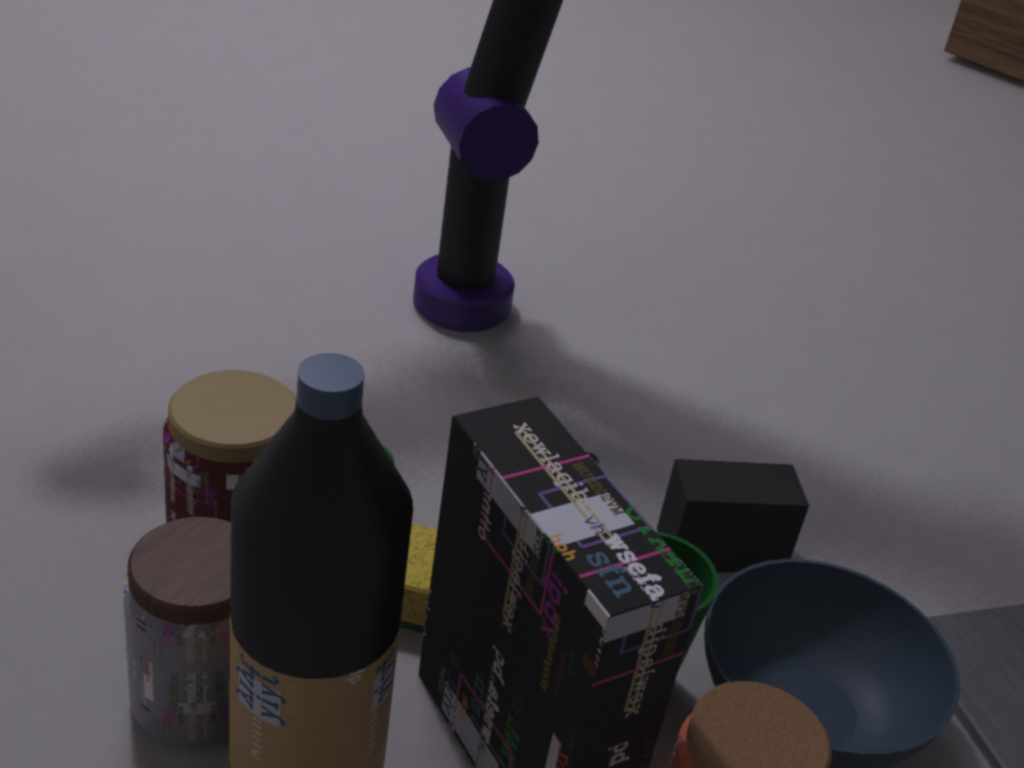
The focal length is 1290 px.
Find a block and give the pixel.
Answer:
(735, 510)

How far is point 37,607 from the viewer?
2.807 ft

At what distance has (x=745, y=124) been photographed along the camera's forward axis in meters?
1.659

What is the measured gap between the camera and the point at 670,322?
124.7 cm

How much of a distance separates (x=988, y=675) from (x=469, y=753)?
375 millimetres

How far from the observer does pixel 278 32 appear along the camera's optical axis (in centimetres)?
170.2

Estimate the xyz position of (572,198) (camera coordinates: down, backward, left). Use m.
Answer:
(-0.205, -1.430, -0.067)

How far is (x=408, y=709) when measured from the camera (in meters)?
0.828

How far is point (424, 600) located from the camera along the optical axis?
33.97 inches

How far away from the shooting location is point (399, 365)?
113.1cm

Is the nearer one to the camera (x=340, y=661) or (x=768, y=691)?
(x=340, y=661)

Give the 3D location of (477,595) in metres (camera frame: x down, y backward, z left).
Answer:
(0.121, -0.743, 0.020)

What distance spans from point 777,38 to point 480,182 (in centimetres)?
98.6

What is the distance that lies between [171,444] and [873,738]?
1.619ft

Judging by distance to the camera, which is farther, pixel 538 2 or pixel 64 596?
pixel 538 2

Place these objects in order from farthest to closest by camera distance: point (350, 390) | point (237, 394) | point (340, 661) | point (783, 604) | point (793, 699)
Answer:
point (783, 604) → point (237, 394) → point (793, 699) → point (340, 661) → point (350, 390)

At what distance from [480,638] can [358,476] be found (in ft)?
0.639

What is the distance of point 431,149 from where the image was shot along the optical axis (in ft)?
4.862

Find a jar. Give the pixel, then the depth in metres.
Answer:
(180, 630), 0.723 metres
